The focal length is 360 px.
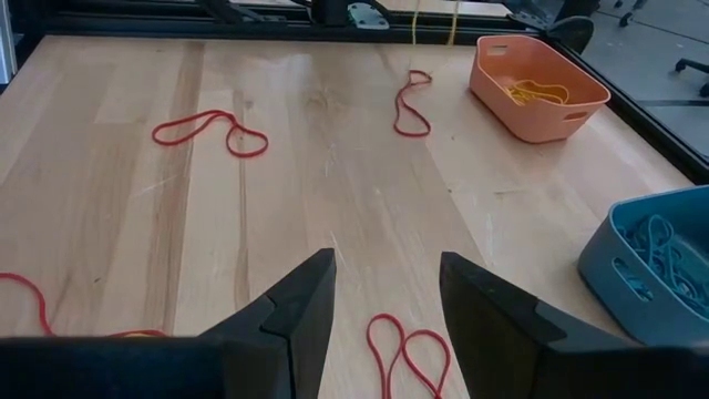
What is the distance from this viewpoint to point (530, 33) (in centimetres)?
60.1

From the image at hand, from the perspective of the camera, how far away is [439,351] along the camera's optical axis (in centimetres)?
24.1

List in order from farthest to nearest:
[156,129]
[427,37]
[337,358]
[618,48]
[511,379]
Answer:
1. [618,48]
2. [427,37]
3. [156,129]
4. [337,358]
5. [511,379]

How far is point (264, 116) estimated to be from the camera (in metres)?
0.386

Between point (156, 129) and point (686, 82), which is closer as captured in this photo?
point (156, 129)

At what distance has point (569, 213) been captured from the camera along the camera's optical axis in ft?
1.140

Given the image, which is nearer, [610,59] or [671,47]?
[610,59]

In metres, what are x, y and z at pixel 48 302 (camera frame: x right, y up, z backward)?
(-0.199, -0.064, -0.229)

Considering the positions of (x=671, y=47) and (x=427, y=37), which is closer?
(x=427, y=37)

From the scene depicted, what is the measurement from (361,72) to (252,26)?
0.166 meters

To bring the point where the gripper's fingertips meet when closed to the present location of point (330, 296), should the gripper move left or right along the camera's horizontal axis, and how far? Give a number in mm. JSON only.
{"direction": "left", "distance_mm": 18}

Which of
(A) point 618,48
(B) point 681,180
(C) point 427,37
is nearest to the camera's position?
(B) point 681,180

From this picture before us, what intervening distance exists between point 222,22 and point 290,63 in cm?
11.6

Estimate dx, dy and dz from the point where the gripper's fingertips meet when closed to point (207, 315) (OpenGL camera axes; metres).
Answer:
(-0.110, -0.057, -0.128)

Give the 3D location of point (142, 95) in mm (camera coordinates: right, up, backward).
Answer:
(-231, 114, -383)

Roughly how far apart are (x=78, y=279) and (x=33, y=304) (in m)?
0.025

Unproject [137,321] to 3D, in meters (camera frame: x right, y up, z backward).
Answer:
(-0.141, -0.077, -0.228)

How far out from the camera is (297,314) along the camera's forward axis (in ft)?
0.215

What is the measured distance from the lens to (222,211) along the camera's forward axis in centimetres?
29.5

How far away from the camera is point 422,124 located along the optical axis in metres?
0.414

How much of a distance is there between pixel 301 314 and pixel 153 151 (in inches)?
12.82

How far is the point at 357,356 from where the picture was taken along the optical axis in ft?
0.761

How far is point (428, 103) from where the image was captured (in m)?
0.444

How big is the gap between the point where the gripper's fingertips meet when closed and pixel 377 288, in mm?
164

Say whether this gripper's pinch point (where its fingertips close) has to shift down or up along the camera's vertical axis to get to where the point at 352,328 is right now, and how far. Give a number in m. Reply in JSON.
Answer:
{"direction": "down", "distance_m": 0.068}

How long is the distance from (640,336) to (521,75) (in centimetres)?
36.2

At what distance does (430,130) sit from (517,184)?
0.364ft
